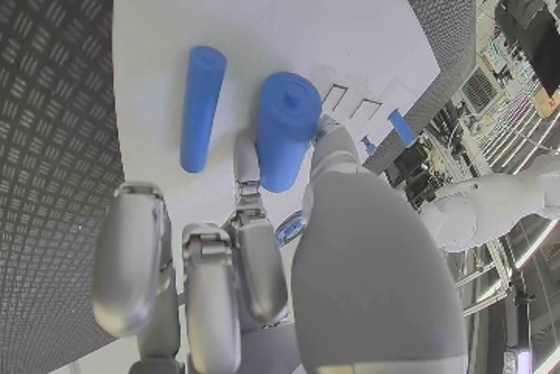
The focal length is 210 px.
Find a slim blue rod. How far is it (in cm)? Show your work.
Position in the image: (201, 108)
Edge pixels: (195, 171), (209, 47)
Span in pixels = √((209 - 195)² + (171 - 47)²) = 125 px
Real span ≈ 4.9 cm
Depth = focal length · real span / span in pixels = 210 · 4.9 / 125 = 8.2 cm
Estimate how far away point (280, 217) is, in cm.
31.8
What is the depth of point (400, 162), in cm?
166.5
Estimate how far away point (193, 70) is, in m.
0.07
